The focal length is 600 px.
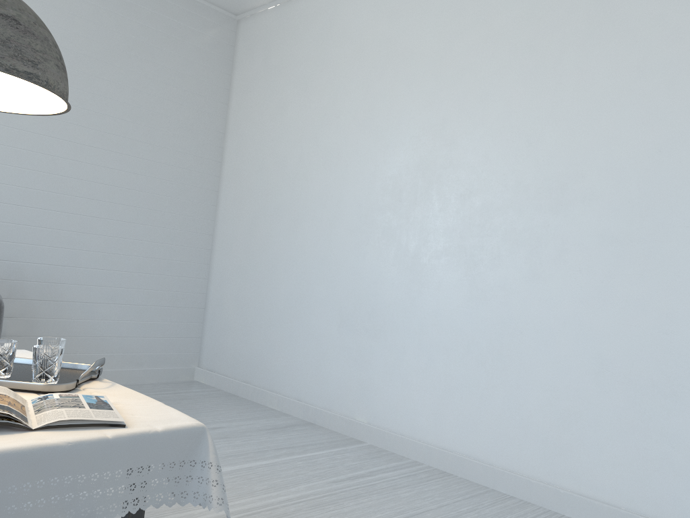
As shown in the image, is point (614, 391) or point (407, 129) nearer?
point (614, 391)

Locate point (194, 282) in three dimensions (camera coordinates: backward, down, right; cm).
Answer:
(-590, 12, -149)

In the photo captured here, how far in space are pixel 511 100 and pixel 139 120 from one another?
10.9 feet

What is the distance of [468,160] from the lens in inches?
156

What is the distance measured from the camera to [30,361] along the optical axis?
219cm

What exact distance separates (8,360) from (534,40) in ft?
11.0

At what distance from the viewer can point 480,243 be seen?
12.6ft

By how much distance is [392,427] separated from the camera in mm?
4215

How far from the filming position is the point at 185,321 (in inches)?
231

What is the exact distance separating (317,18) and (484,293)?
2.93 m

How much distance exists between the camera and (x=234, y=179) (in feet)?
19.2

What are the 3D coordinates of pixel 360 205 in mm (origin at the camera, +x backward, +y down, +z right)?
(-4628, -499, 117)

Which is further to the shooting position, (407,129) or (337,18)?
(337,18)

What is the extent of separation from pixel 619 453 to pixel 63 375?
272 cm

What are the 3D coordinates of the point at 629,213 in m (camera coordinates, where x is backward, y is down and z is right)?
(-3.23, -0.30, 1.53)

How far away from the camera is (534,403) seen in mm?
3499

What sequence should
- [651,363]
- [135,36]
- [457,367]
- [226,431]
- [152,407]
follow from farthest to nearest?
1. [135,36]
2. [226,431]
3. [457,367]
4. [651,363]
5. [152,407]

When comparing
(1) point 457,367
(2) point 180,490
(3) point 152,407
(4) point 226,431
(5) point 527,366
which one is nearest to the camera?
(2) point 180,490

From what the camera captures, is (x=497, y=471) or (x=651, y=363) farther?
(x=497, y=471)

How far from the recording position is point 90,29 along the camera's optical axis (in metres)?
5.04

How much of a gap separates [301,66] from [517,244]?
271cm

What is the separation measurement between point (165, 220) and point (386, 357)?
2.64 meters

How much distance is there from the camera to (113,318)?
534cm
